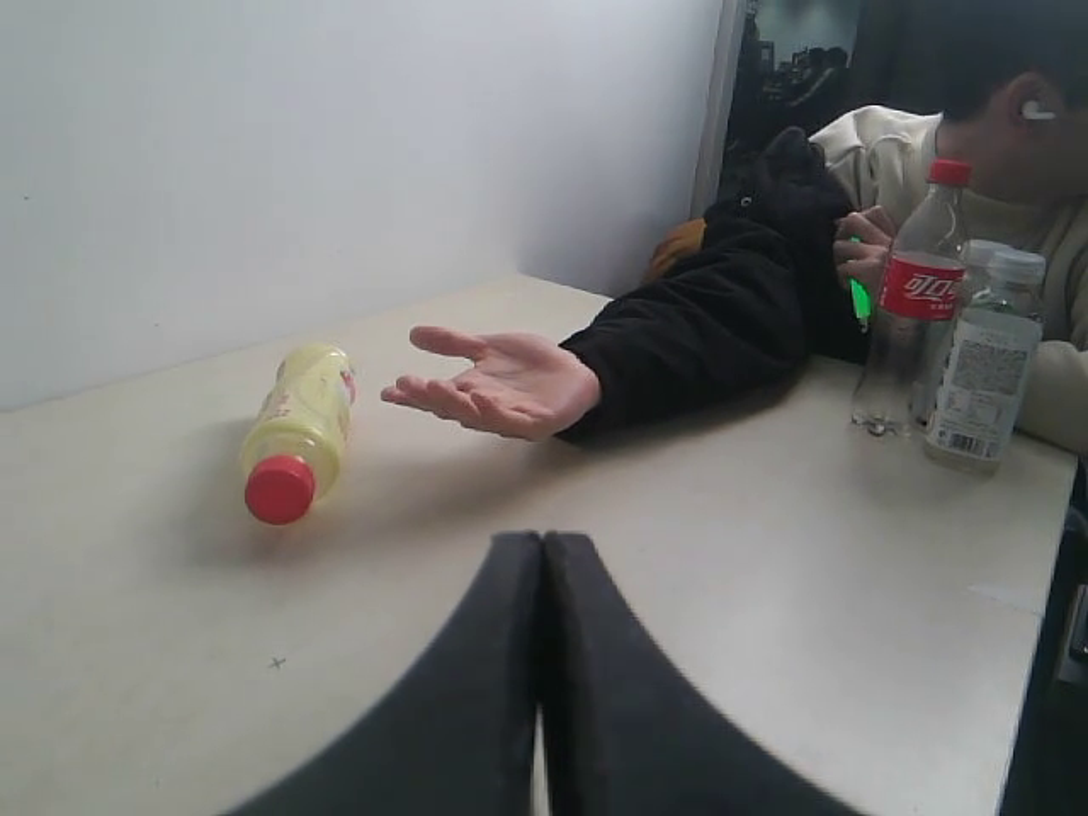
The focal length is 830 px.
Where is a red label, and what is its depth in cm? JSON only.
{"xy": [918, 296], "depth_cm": 67.6}
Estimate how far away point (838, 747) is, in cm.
40.0
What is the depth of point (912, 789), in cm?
37.9
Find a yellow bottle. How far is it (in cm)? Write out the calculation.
Location: (296, 424)
Edges: (253, 423), (345, 446)
Size in pixels = √((345 − 253)² + (446 − 423)²) = 95 px
Actual size ≈ 6.2 cm
Depth = focal length × actual size / size in pixels = 830 × 6.2 / 95 = 54.2 cm
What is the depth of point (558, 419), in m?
0.58
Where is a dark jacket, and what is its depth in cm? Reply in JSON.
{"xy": [747, 289], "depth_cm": 80.0}
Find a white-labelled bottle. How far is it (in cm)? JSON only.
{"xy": [983, 366], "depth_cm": 67.0}
